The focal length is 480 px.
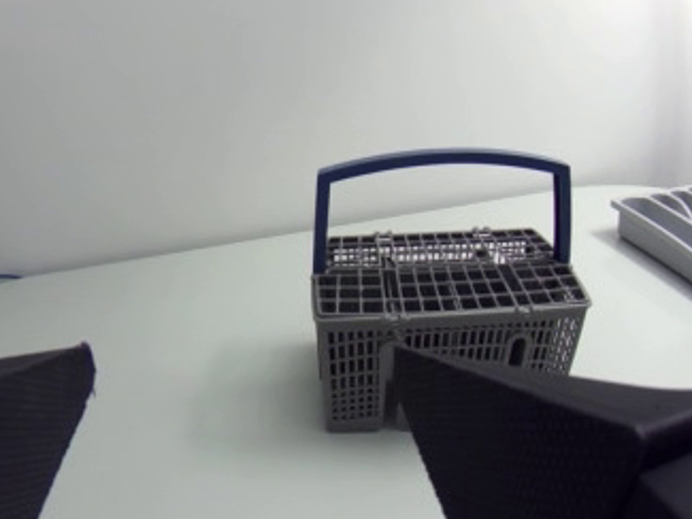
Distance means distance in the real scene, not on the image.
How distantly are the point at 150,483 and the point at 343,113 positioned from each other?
0.610 meters

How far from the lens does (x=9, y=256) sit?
0.670 meters

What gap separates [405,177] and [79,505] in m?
0.702

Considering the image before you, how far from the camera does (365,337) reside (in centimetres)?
35.4

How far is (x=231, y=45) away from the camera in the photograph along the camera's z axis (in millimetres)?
656

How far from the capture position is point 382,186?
82.9 centimetres

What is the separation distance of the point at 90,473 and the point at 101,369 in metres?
0.156

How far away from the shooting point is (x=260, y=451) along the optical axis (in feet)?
1.240

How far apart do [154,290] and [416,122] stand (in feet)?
1.663

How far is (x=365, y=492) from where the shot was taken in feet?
1.113

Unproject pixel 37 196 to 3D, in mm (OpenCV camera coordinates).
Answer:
(-487, -99, 650)

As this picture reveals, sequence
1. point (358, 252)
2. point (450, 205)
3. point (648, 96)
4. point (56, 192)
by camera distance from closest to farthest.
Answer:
point (358, 252), point (56, 192), point (450, 205), point (648, 96)

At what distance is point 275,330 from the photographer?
54.3 cm

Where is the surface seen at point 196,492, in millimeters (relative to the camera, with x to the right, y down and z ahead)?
(-109, 185, 335)

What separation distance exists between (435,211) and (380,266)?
1.546 feet

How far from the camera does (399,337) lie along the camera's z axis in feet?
1.161

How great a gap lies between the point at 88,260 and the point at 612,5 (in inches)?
46.02

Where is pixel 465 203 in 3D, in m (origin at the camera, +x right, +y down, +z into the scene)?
(0.229, -0.104, 0.897)

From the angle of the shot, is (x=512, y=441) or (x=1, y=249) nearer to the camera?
(x=512, y=441)

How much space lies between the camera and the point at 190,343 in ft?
1.704

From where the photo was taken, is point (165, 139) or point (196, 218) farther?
point (196, 218)

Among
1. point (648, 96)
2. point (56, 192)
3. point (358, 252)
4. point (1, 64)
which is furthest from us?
point (648, 96)

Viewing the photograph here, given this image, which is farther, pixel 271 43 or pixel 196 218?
pixel 196 218
